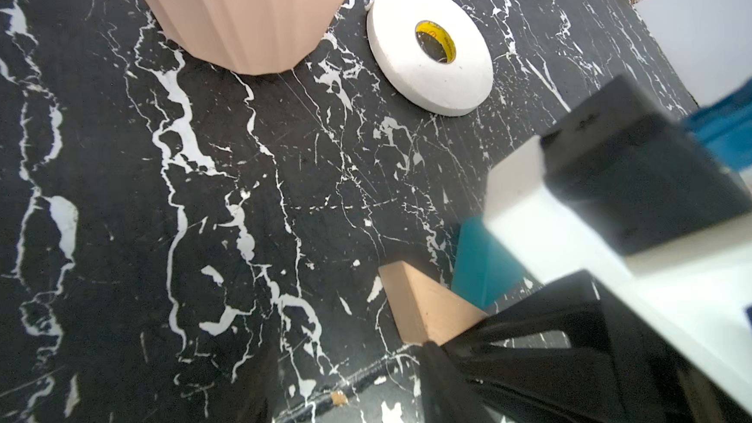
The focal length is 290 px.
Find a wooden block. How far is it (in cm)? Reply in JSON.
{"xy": [432, 314], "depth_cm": 14.3}
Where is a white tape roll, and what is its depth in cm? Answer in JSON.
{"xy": [409, 11], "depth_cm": 23.9}
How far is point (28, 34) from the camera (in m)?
0.14
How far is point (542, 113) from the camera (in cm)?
28.5
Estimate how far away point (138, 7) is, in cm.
16.6
